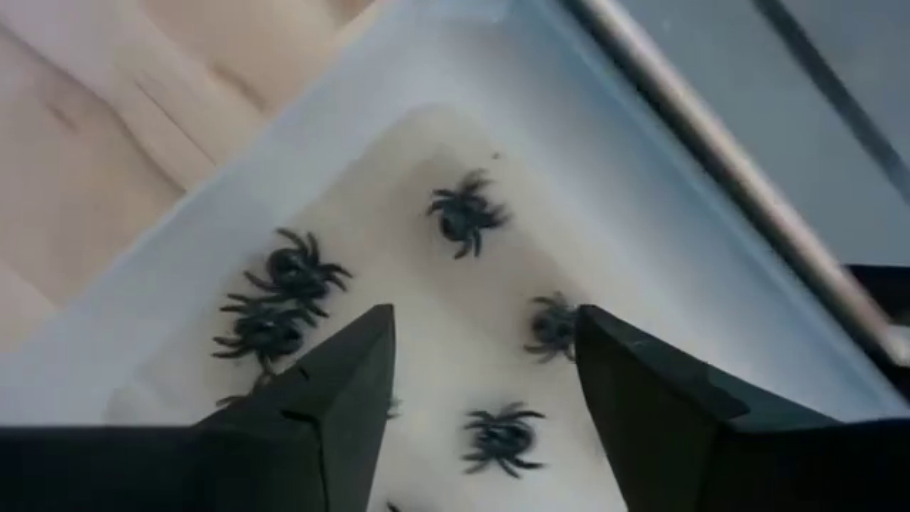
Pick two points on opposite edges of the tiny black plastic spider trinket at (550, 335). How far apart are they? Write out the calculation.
Real span ≈ 2.5 cm
Edges: (549, 360), (553, 295)
Span in pixels = √((553 - 549)² + (360 - 295)²) = 65 px
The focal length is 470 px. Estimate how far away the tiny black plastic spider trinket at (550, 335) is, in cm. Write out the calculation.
Depth = focal length × real span / span in pixels = 470 × 2.5 / 65 = 18.1 cm
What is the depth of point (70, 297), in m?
0.152
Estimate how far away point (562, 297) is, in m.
0.180
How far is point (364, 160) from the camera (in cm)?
17.0
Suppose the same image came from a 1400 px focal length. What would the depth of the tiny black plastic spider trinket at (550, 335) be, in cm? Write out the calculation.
Depth = focal length × real span / span in pixels = 1400 × 2.5 / 65 = 53.8 cm
